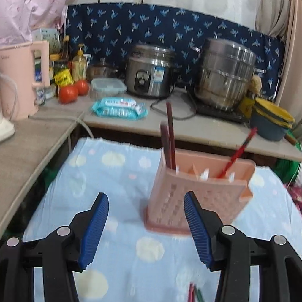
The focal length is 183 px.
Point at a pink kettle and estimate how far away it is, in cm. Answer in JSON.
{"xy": [22, 82], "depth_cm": 43.7}
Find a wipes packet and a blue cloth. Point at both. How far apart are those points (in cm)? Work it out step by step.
Wipes packet: at (119, 106), depth ≈ 63.1 cm
Blue cloth: at (115, 252), depth ≈ 26.1 cm
Offset in the image plane ≈ 31.9 cm
Depth offset = 63.1 - 26.1 = 37.0 cm
Distance = sqrt(offset in the image plane^2 + depth offset^2) = sqrt(31.9^2 + 37.0^2) = 48.9 cm
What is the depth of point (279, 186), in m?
0.49
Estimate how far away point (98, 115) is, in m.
0.63
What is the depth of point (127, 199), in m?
0.36
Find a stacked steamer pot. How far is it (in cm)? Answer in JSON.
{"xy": [227, 74], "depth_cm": 68.0}
